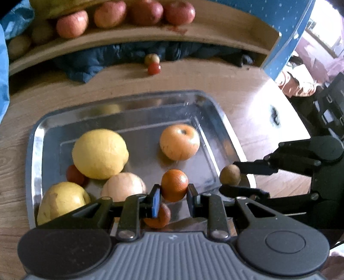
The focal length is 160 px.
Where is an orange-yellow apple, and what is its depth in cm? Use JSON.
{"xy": [179, 142], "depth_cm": 17.9}
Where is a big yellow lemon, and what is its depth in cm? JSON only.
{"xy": [100, 154], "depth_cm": 14.4}
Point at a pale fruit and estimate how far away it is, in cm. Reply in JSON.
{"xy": [123, 186], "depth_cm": 13.9}
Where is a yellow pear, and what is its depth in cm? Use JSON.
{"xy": [62, 200], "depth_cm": 11.4}
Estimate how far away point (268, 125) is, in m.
0.28
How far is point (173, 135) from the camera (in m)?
0.18
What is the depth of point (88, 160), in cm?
14.1
